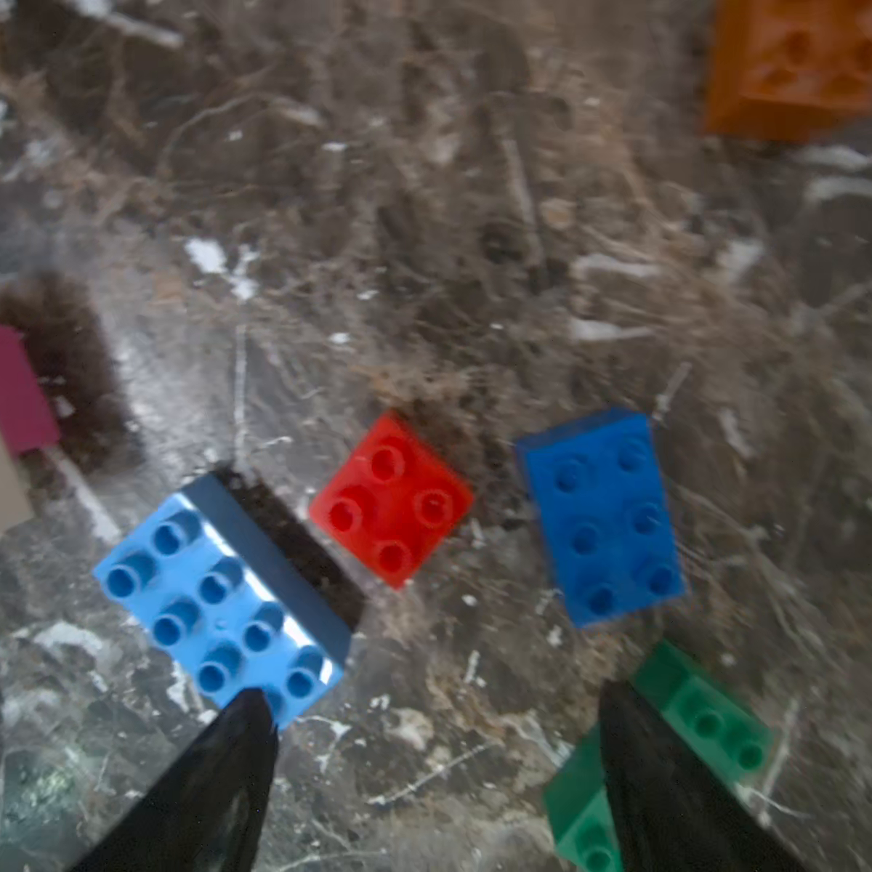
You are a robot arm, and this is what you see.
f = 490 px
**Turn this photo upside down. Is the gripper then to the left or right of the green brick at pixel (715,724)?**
right

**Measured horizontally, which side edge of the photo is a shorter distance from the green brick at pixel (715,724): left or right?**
right

